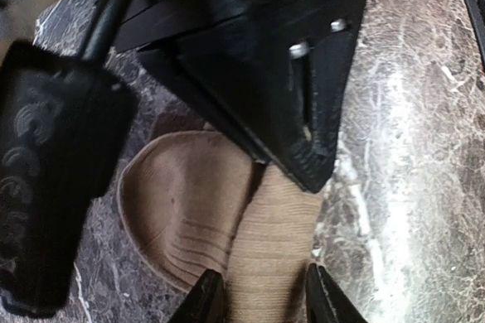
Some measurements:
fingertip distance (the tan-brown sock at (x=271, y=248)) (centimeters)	1
